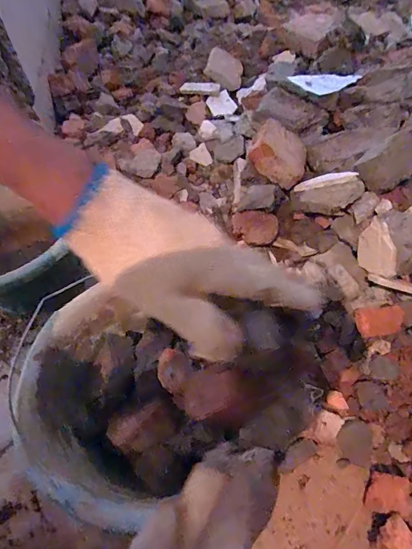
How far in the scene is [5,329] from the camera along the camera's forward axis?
0.589 meters

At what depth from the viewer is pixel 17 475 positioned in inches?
19.09

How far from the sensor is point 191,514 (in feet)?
0.830

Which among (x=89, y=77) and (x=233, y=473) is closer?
(x=233, y=473)

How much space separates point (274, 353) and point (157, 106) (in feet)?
1.836

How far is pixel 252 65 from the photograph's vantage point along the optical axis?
0.872m

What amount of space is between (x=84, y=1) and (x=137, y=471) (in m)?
1.029

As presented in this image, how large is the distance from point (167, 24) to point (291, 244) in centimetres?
71.6

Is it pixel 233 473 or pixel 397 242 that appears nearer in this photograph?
pixel 233 473

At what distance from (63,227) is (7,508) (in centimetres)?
42.6

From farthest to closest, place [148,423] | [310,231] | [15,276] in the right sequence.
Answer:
[310,231]
[15,276]
[148,423]

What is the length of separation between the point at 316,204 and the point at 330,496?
1.282 feet

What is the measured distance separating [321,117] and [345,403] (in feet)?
1.558

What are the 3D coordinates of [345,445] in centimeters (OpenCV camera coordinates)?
(18.3, 22.5, 48.5)

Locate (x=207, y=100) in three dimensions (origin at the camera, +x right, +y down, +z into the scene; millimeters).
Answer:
(4, -358, 787)

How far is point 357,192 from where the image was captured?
51.4 centimetres

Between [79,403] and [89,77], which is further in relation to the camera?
[89,77]

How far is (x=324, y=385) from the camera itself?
52.0cm

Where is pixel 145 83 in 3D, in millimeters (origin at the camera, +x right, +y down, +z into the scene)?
(-135, -431, 865)

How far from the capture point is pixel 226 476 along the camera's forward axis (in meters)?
0.271

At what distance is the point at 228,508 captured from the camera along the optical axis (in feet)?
0.836

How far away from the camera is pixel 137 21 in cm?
95.0

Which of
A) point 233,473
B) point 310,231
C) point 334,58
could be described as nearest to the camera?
point 233,473
